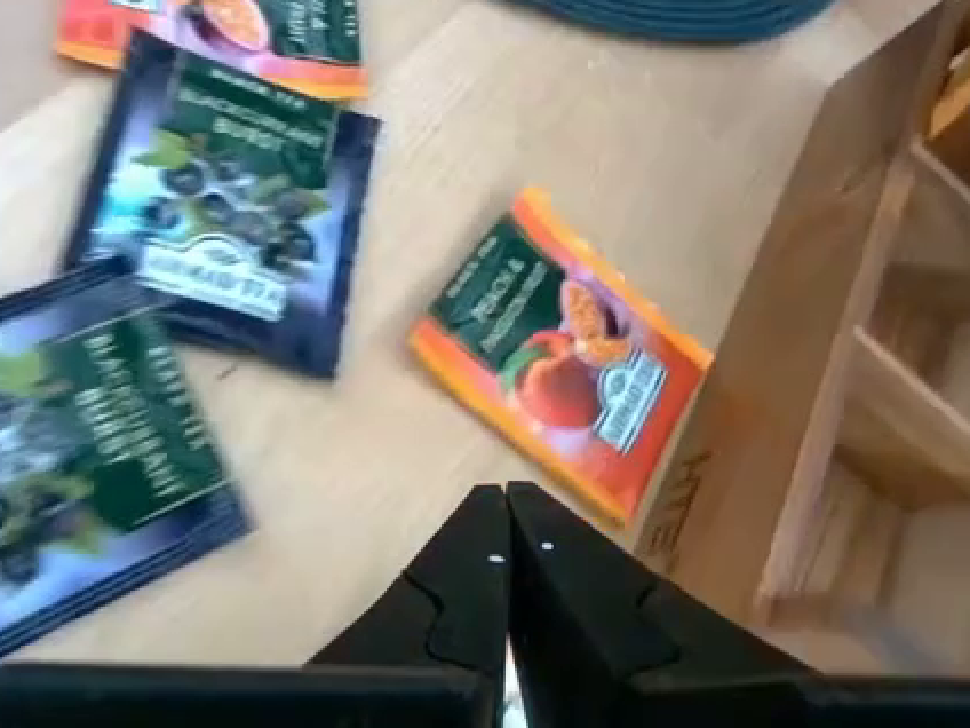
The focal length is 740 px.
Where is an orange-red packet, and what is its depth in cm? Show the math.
Location: (559, 355)
Opposite edges: (462, 263), (669, 437)
Span in pixels = sqrt((669 - 462)^2 + (437 - 263)^2) = 270 px
Real span ≈ 7.5 cm
Depth = focal length * real span / span in pixels = 740 * 7.5 / 270 = 20.6 cm
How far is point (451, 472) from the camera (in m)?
0.183
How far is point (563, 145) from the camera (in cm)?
23.0
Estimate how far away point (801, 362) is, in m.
0.186
